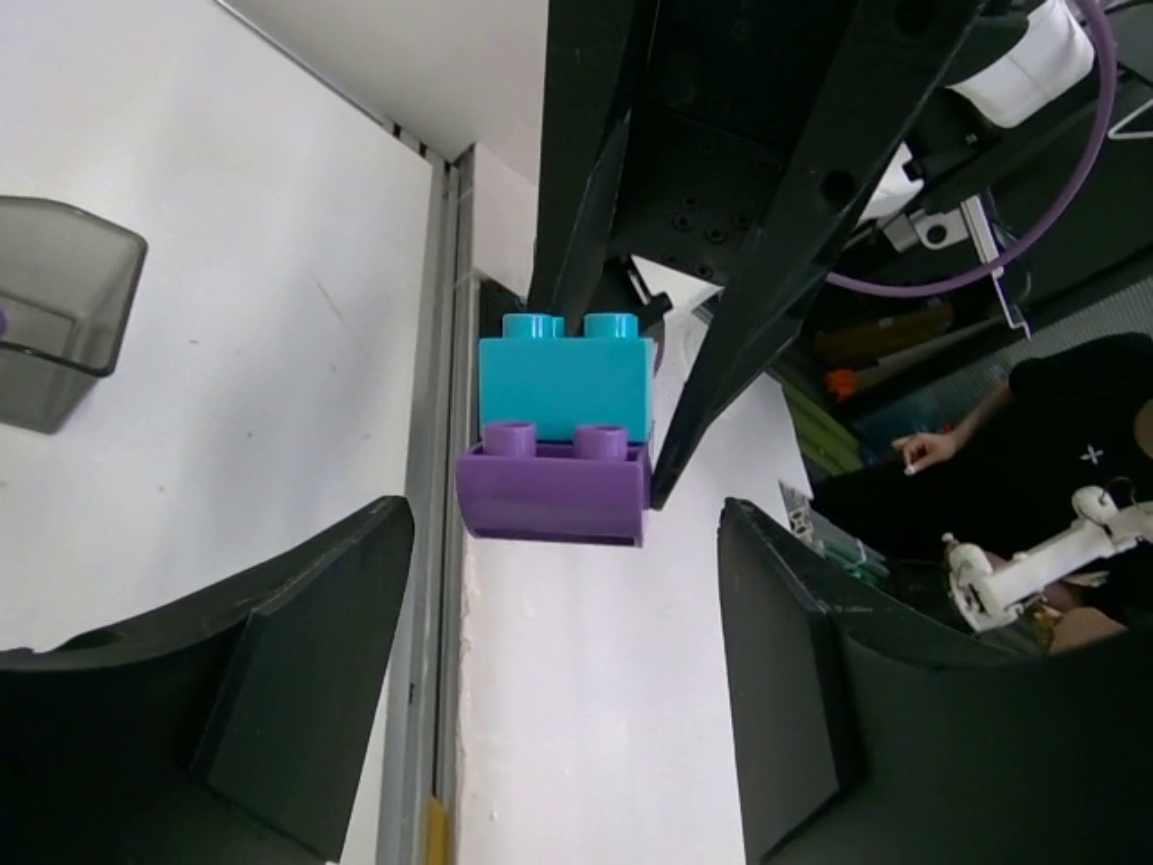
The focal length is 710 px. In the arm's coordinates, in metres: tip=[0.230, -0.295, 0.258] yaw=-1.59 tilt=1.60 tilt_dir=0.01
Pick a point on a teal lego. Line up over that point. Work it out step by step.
Teal lego: pixel (550, 379)
Where the gripper would land: (547, 518)
Error right in the picture ~ -0.020 m
Error up in the picture ~ 0.010 m
Picture right, in the arm's axes = (cos(yaw), sin(yaw)) = (cos(-1.59), sin(-1.59)) = (-0.019, -1.000)
Picture up, in the arm's axes = (-sin(yaw), cos(yaw)) = (1.000, -0.019)
Move = error right * picture right + error up * picture up = -0.020 * (-0.019, -1.000) + 0.010 * (1.000, -0.019) = (0.010, 0.020) m
Goal = tip + move = (0.230, -0.295) + (0.010, 0.020) = (0.240, -0.275) m
Distance to move = sqrt(0.010**2 + 0.020**2) = 0.022 m
Lined up already (within 0.02 m)? 0.022 >= 0.02, so no
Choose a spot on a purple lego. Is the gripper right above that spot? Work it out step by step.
Purple lego: pixel (526, 487)
Where the gripper would land: (547, 518)
Error right in the picture ~ -0.020 m
Error up in the picture ~ -0.012 m (measured in the arm's xy plane; from this camera angle, the point appears above the landing spot)
Picture right, in the arm's axes = (cos(yaw), sin(yaw)) = (cos(-1.59), sin(-1.59)) = (-0.019, -1.000)
Picture up, in the arm's axes = (-sin(yaw), cos(yaw)) = (1.000, -0.019)
Move = error right * picture right + error up * picture up = -0.020 * (-0.019, -1.000) + (-0.012) * (1.000, -0.019) = (-0.012, 0.020) m
Goal = tip + move = (0.230, -0.295) + (-0.012, 0.020) = (0.218, -0.275) m
Distance to move = sqrt((-0.012)**2 + 0.020**2) = 0.023 m
Lined up (within 0.02 m)? 0.023 >= 0.02, so no
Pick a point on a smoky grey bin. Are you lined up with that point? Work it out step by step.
Smoky grey bin: pixel (69, 265)
Where the gripper would land: (547, 518)
Error right in the picture ~ -0.121 m
Error up in the picture ~ 0.184 m
Picture right, in the arm's axes = (cos(yaw), sin(yaw)) = (cos(-1.59), sin(-1.59)) = (-0.019, -1.000)
Picture up, in the arm's axes = (-sin(yaw), cos(yaw)) = (1.000, -0.019)
Move = error right * picture right + error up * picture up = -0.121 * (-0.019, -1.000) + 0.184 * (1.000, -0.019) = (0.186, 0.118) m
Goal = tip + move = (0.230, -0.295) + (0.186, 0.118) = (0.416, -0.177) m
Distance to move = sqrt(0.186**2 + 0.118**2) = 0.220 m
Lined up (within 0.02 m)? 0.220 >= 0.02, so no
